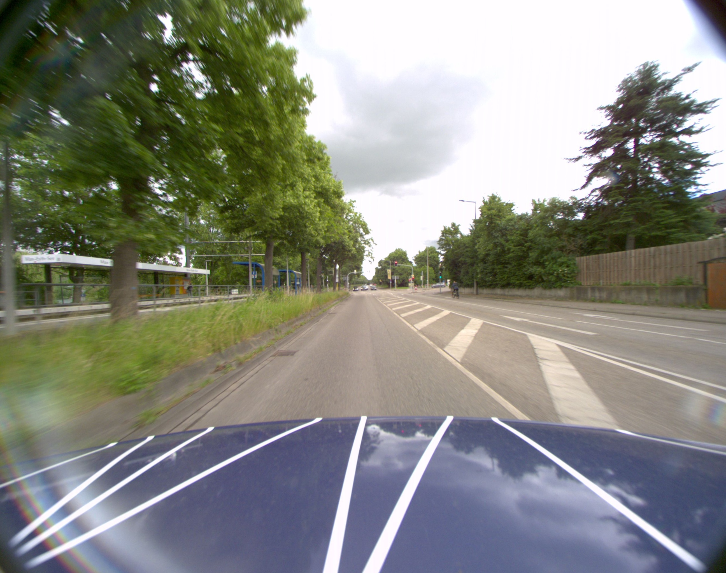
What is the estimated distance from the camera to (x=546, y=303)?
16.4 meters

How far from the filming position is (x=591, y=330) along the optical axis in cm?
835

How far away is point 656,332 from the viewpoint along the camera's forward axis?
7.64m

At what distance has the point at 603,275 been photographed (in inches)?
577

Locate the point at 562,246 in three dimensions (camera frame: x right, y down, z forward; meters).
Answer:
(13.52, -2.94, 17.46)

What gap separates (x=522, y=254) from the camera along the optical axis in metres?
19.7

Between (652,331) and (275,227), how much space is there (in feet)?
43.2

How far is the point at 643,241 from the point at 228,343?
23905mm

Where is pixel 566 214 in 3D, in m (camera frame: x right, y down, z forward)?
(13.63, -5.05, 17.20)

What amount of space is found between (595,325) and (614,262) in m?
7.53

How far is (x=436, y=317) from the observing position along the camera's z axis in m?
12.9

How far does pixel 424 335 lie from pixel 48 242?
27012 millimetres

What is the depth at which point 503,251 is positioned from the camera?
79.1 ft

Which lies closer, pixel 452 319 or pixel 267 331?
pixel 267 331

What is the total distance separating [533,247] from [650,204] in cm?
716

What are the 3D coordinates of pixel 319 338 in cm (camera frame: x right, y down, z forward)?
(-151, 164, 849)

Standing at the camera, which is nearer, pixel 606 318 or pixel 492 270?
pixel 606 318

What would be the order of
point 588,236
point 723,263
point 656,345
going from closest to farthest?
point 656,345, point 723,263, point 588,236

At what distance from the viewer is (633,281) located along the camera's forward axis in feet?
42.7

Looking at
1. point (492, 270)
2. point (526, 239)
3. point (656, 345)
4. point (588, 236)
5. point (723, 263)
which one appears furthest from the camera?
point (492, 270)

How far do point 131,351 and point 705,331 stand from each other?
14191mm

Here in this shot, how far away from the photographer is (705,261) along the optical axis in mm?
10297

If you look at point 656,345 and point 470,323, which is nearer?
point 656,345
